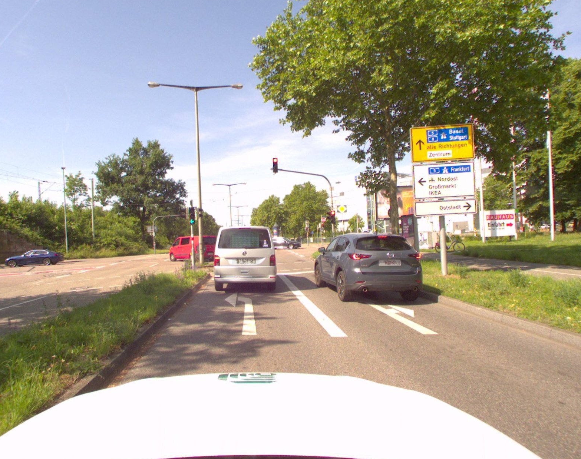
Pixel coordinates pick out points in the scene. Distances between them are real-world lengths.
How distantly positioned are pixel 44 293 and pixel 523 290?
14.0 meters

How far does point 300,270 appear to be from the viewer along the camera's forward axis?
17779 millimetres

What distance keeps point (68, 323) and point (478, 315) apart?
744 cm

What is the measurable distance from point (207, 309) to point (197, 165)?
1367 centimetres

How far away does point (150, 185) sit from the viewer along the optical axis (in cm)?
6216

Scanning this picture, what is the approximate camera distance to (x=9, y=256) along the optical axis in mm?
32815

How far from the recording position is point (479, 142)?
50.5ft

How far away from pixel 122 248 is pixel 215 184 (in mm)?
17593

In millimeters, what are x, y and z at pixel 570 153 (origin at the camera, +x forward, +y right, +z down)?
(43465, 29635, -8058)

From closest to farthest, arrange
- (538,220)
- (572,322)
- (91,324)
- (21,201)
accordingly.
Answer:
(91,324) < (572,322) < (21,201) < (538,220)

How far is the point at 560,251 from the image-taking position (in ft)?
65.8

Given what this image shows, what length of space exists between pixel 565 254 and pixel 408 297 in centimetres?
1378

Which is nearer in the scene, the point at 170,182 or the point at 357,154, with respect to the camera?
the point at 357,154

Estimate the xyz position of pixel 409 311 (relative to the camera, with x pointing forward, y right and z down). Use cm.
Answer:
(773, 236, 166)

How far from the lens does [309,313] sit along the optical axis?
7.38 meters

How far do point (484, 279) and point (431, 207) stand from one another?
279cm

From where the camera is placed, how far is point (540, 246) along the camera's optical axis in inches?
944

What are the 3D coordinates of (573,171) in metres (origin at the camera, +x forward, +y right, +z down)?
(49.29, 33.95, -6.94)

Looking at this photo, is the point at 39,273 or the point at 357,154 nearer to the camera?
the point at 357,154

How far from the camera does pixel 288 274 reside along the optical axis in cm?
1533

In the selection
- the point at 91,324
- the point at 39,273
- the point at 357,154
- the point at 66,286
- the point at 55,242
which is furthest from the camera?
the point at 55,242

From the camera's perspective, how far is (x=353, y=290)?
8928 mm

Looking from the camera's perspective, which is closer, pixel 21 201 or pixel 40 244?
pixel 40 244
